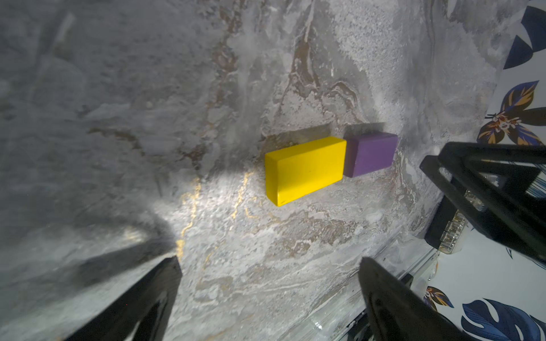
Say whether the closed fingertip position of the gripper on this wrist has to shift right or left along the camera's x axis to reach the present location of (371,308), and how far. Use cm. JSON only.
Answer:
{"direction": "right", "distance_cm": 4.6}

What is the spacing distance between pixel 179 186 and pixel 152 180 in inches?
0.47

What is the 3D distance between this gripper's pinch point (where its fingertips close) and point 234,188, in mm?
45

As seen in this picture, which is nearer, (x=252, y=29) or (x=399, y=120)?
(x=252, y=29)

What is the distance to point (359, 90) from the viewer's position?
0.491ft

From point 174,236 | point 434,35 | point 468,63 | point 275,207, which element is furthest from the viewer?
point 468,63

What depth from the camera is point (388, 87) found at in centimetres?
17.1

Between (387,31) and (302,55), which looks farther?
(387,31)

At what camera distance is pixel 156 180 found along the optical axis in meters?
0.09

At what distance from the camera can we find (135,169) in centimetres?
8.4

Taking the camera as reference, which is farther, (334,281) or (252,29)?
(334,281)

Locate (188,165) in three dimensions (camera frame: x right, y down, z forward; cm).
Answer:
(-4.1, 0.2, 9.6)

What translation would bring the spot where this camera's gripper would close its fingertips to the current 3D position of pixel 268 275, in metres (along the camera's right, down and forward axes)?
(0.000, 0.036, 0.059)

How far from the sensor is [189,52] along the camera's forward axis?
83 mm

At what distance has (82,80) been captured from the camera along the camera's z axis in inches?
2.68

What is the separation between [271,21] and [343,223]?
0.18m

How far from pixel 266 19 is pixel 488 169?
18.5 centimetres

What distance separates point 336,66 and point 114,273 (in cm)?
16.9

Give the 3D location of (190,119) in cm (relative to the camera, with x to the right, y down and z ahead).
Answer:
(-3.7, -1.9, 9.1)

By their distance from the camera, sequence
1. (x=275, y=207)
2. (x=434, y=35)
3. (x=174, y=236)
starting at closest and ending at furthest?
(x=174, y=236), (x=275, y=207), (x=434, y=35)

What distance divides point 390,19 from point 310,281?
22.7 cm

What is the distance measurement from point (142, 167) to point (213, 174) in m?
0.03

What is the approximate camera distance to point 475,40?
247 mm

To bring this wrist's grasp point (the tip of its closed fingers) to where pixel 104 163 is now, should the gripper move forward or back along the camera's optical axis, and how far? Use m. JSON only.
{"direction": "back", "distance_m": 0.017}

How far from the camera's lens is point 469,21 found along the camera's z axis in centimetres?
22.2

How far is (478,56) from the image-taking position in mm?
267

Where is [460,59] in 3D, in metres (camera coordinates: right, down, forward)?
(0.238, -0.119, 0.236)
